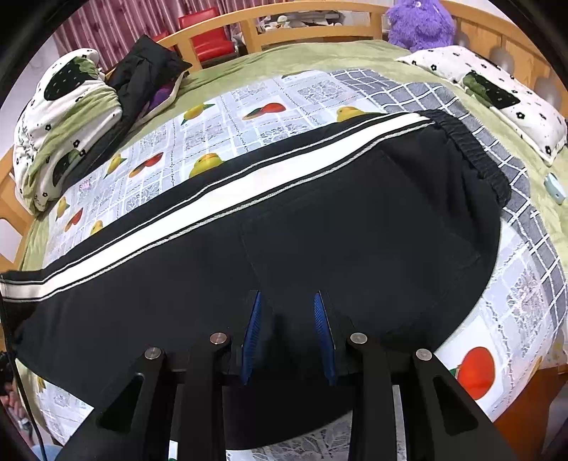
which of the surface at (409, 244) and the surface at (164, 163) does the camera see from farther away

surface at (164, 163)

